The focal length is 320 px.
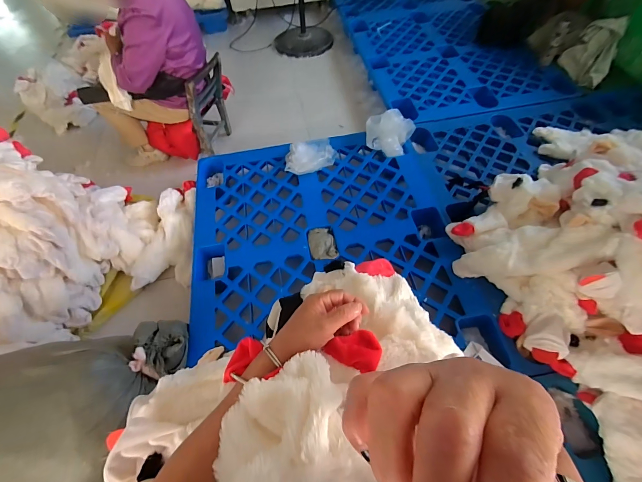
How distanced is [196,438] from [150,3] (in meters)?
1.370

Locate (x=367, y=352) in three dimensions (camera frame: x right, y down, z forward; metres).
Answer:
(0.057, 0.137, 0.390)

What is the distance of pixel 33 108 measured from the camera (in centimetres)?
187.9

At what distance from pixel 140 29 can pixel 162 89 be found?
0.824 ft

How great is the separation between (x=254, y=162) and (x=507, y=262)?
1.117 m

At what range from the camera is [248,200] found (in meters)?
1.385

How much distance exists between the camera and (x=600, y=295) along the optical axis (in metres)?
0.881

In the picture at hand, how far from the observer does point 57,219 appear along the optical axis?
1178 millimetres

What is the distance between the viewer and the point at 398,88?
185.1 cm

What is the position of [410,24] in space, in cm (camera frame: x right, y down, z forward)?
(64.0, -154.4, 230.3)

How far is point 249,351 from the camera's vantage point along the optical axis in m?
0.454

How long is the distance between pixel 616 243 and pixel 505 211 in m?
0.347

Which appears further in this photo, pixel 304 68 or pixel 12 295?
pixel 304 68

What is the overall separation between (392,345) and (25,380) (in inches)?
37.20

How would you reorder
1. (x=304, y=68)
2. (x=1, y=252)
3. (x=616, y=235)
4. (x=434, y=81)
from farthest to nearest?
(x=304, y=68) > (x=434, y=81) > (x=1, y=252) > (x=616, y=235)

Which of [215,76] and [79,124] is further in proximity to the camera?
[79,124]

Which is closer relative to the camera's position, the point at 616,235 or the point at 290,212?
the point at 616,235

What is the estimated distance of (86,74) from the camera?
80.69 inches

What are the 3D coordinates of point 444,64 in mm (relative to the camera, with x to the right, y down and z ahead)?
(772, -1100, 2015)

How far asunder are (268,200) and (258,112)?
1.020 metres

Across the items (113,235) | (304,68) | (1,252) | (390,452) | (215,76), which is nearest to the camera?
(390,452)

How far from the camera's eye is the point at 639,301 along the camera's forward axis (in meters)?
0.825

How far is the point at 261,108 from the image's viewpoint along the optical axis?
2122 mm
